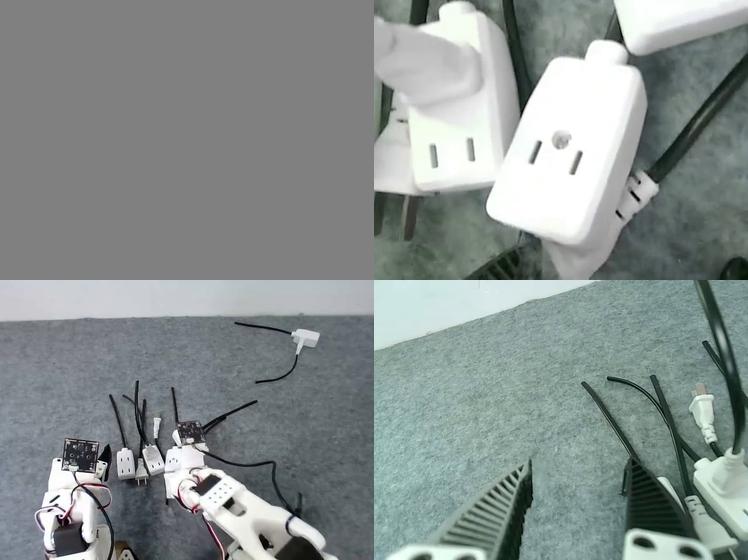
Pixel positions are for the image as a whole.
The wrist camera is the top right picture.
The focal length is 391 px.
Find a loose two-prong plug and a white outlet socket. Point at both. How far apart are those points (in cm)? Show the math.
Loose two-prong plug: pixel (384, 166), depth: about 12.6 cm
White outlet socket: pixel (570, 149), depth: about 10.0 cm
Difference across the image: about 6.0 cm
Depth difference = 12.6 - 10.0 = 2.6 cm
Distance = sqrt(difference across the image^2 + depth difference^2) = sqrt(6.0^2 + 2.6^2) = 6.5 cm
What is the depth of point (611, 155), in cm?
9.7
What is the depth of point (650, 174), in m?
0.12
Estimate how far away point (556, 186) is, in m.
0.10
